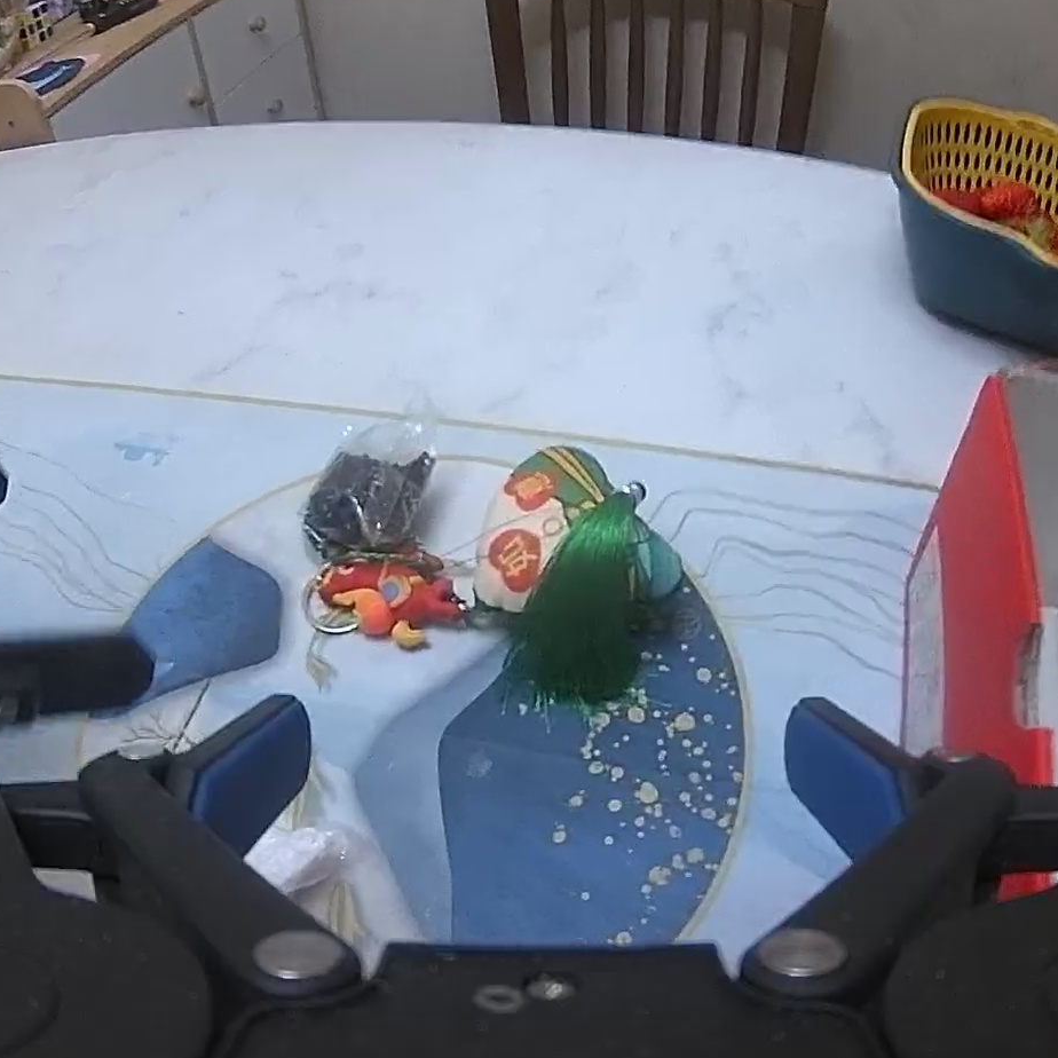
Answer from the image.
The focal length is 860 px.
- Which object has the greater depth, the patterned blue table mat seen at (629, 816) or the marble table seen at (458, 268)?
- The marble table is the farther one.
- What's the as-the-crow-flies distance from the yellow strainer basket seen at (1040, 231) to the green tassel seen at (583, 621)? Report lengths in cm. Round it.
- That's roughly 30 cm.
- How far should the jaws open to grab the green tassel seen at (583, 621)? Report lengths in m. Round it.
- My estimate is 0.04 m.
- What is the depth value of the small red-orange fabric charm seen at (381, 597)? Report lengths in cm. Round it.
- I'd estimate 31 cm.
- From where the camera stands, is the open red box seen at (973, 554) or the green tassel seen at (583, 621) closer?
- I'd say the open red box.
